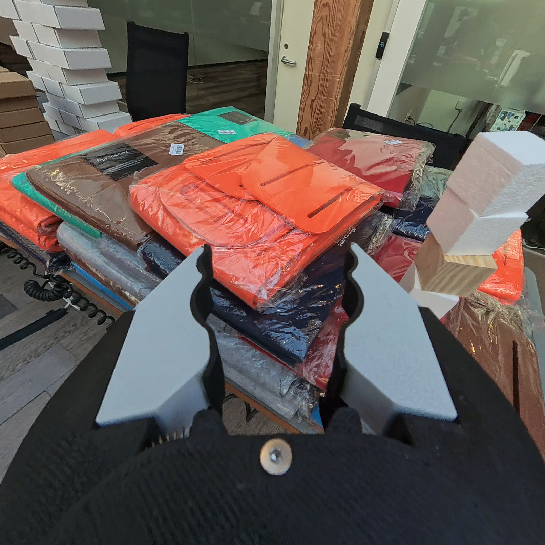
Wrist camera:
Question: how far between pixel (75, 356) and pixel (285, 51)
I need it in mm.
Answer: 2788 mm

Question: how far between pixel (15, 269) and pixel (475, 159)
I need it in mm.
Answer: 2120 mm

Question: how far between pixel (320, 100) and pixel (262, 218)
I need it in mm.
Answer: 1068 mm

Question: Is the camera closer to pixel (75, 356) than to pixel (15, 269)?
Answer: yes

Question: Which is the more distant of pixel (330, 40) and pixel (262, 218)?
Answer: pixel (330, 40)

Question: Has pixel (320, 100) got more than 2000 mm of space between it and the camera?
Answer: no

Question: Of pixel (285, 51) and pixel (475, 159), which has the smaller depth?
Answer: pixel (475, 159)

